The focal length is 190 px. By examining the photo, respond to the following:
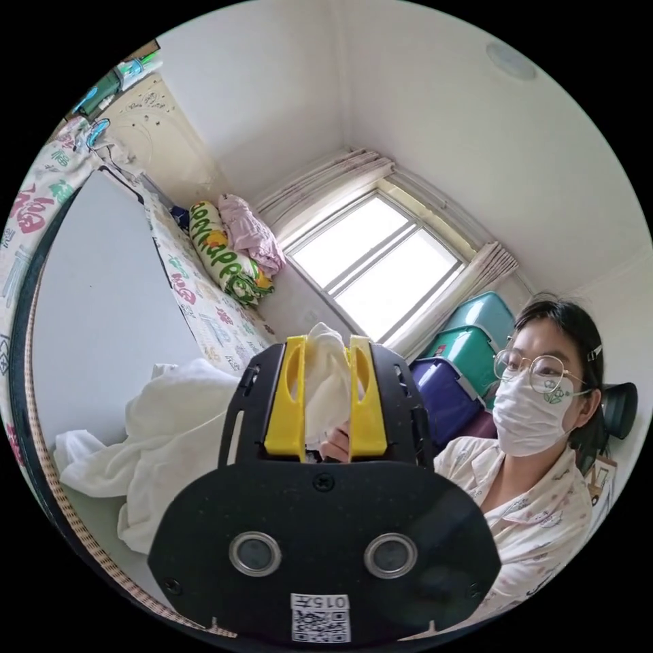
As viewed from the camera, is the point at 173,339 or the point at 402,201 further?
the point at 402,201

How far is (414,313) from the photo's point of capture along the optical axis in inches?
105.34

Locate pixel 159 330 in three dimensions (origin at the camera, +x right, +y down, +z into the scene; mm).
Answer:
(-621, -10, 539)

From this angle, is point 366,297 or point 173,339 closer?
point 173,339

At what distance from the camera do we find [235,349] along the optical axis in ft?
3.705

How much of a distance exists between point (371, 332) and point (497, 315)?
1.618 metres

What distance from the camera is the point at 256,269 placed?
2.071m

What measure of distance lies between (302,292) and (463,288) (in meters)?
2.171

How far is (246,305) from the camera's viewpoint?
232.3 cm

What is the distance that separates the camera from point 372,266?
285.3 cm

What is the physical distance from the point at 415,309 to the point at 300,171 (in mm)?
3251

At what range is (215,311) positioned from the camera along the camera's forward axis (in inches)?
49.34

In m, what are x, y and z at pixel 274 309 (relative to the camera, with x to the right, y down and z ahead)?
(-0.735, -0.315, 2.540)

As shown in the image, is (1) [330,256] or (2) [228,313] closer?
(2) [228,313]

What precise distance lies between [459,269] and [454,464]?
10.852ft

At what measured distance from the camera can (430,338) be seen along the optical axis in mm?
2030

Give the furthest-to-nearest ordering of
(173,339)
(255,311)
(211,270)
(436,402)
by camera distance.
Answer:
(255,311) → (211,270) → (436,402) → (173,339)

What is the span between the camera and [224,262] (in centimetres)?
168.9

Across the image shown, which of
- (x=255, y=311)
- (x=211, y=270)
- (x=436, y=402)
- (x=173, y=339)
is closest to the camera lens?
(x=173, y=339)

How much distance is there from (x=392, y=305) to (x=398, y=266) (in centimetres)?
69.2

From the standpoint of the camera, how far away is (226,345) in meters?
1.056

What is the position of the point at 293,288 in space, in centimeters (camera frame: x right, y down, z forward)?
(-47.3, -60.1, 253.6)

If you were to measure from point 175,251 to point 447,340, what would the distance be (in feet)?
8.840
